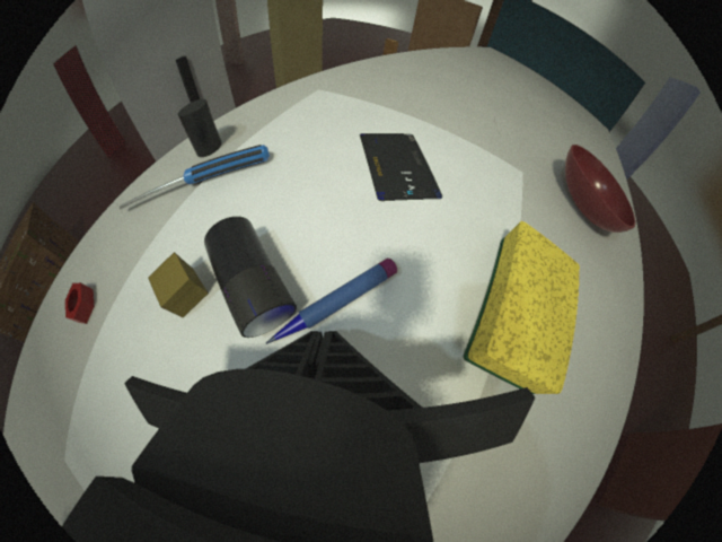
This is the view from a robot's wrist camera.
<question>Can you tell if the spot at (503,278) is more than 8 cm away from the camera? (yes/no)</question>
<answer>Yes</answer>
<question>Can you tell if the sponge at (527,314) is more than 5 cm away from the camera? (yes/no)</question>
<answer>Yes</answer>
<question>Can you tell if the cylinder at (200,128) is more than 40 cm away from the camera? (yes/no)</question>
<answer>No</answer>
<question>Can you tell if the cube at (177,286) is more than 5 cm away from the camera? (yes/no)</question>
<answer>Yes</answer>
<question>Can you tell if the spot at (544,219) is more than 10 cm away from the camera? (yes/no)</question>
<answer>Yes</answer>
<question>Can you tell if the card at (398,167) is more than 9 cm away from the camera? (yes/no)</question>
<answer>Yes</answer>
